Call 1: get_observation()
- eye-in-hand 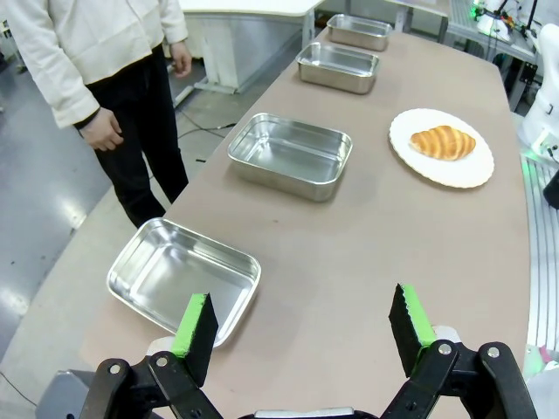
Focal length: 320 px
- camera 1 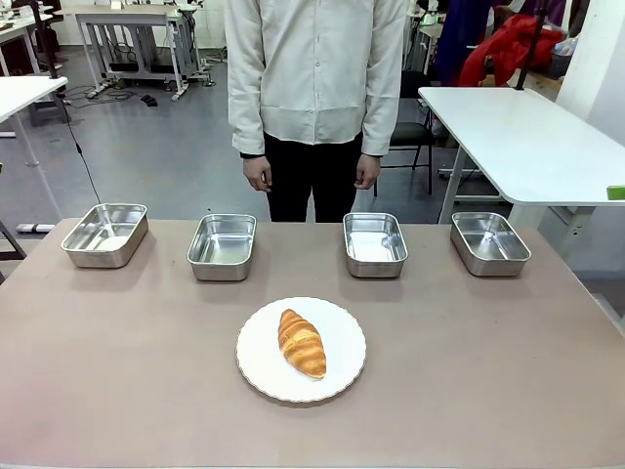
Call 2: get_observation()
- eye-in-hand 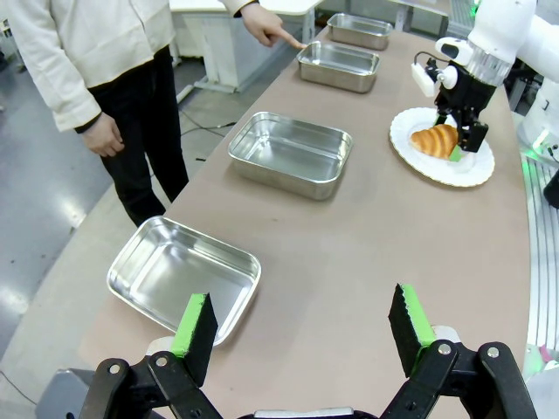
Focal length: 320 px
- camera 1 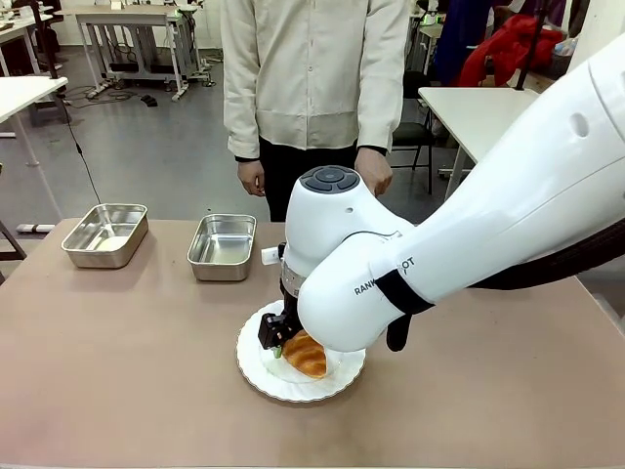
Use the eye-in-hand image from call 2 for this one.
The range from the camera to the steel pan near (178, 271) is 43.3 centimetres.
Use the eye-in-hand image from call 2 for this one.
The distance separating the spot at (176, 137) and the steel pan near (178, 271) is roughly 81.2 centimetres.
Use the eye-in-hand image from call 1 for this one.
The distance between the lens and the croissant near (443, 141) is 52.7 centimetres.
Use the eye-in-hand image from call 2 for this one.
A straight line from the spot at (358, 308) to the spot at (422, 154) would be 32.3 centimetres long.
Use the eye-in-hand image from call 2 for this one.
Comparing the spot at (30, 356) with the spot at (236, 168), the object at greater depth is the spot at (30, 356).
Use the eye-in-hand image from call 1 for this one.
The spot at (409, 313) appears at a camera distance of 11.3 centimetres.
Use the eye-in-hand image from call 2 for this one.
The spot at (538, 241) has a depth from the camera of 58.5 centimetres.
